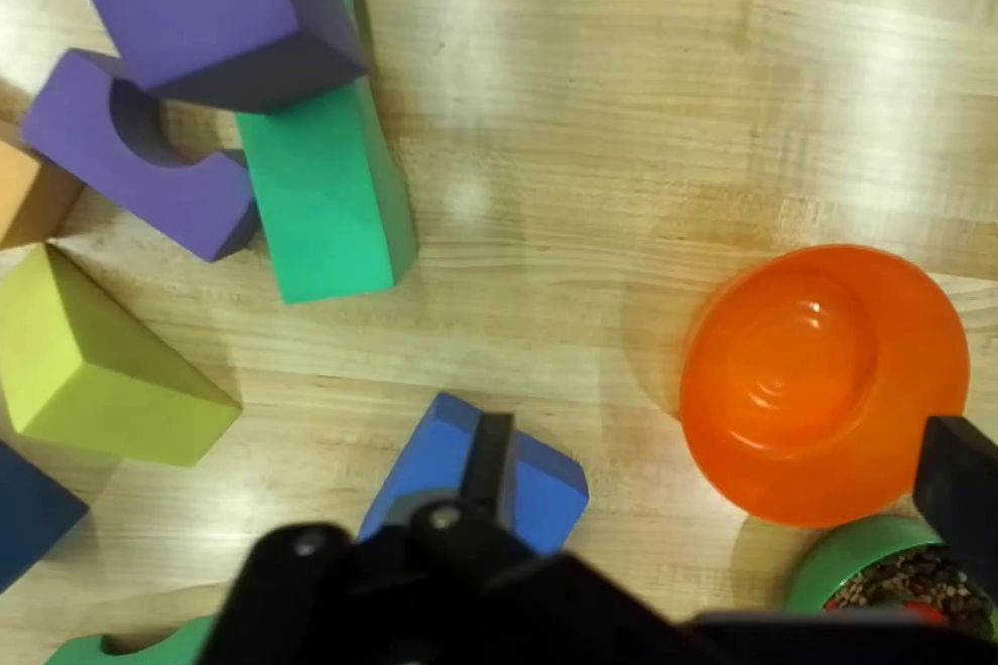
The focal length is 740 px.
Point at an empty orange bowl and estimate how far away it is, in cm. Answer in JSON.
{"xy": [824, 380], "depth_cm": 34.6}
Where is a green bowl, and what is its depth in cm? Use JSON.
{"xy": [848, 557], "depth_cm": 33.5}
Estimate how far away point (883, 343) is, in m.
0.338
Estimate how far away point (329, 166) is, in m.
0.231
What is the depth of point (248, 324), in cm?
31.7
